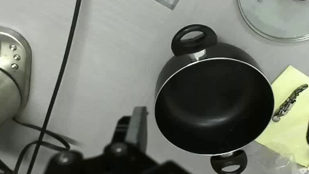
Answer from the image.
What would you say the width of the pot at x=212, y=104 is? (Unit: centimeters)
Answer: approx. 25.6 centimetres
